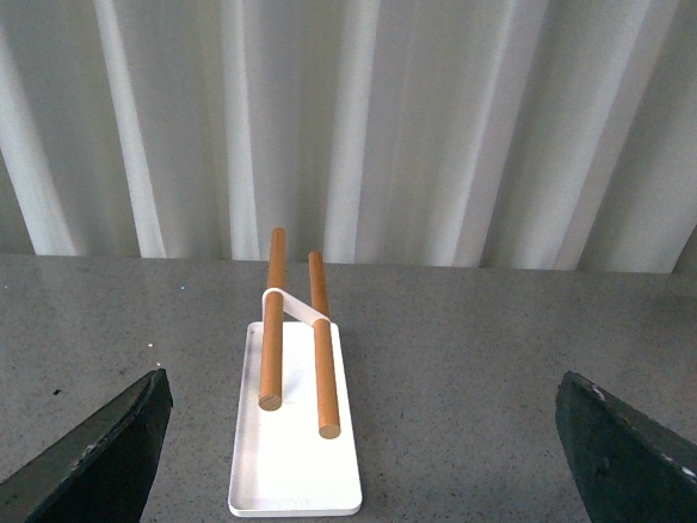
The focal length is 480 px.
* **hand lateral shift for the wooden rod at <271, 373>:** Left 3.8 cm.
* **measured depth of the wooden rod at <271, 373>:** 32.0 cm.
